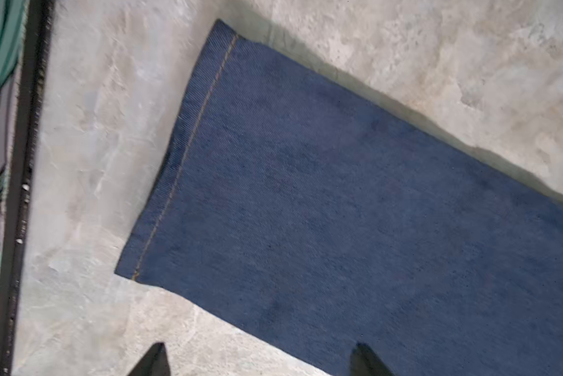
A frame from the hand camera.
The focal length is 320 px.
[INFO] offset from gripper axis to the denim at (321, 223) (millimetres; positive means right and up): [41, -39]
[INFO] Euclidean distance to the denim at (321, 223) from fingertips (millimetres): 128
